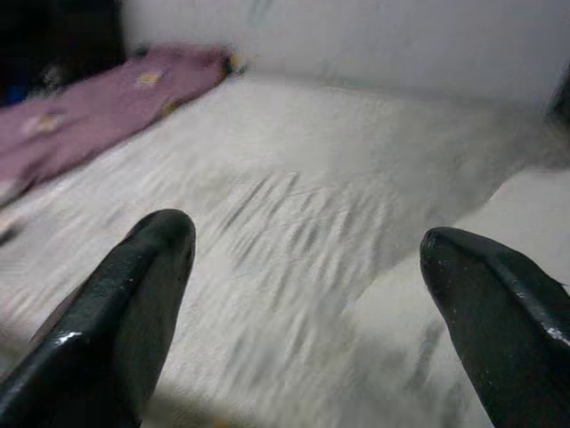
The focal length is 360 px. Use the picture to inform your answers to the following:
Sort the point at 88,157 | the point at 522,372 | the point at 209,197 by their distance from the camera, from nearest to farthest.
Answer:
the point at 522,372
the point at 209,197
the point at 88,157

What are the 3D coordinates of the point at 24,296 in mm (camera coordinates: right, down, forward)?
(-396, 125, 543)

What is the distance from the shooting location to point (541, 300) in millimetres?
63

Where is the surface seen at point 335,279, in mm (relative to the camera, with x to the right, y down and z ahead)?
(78, 106, 583)

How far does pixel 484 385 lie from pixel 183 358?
0.45 metres

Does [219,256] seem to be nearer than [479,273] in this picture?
No

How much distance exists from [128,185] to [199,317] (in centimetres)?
43.7

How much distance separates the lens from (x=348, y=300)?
1.799ft

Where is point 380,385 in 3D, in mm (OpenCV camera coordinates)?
(115, 209, 437)

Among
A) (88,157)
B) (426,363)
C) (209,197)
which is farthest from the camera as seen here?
(88,157)

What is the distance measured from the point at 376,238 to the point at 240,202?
0.29 m

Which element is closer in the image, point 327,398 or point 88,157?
point 327,398

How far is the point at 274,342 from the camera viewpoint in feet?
1.58

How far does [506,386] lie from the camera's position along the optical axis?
6.9 cm

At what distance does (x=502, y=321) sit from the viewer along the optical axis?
69mm

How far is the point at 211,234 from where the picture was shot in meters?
0.67

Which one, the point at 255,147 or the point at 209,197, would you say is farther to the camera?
the point at 255,147

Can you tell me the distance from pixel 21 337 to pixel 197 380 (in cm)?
25.9

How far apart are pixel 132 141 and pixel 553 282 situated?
1067 millimetres

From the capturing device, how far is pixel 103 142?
3.105 ft

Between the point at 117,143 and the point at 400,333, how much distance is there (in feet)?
2.92

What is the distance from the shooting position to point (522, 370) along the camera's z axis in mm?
64

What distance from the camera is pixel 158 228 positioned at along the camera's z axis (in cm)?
8.7
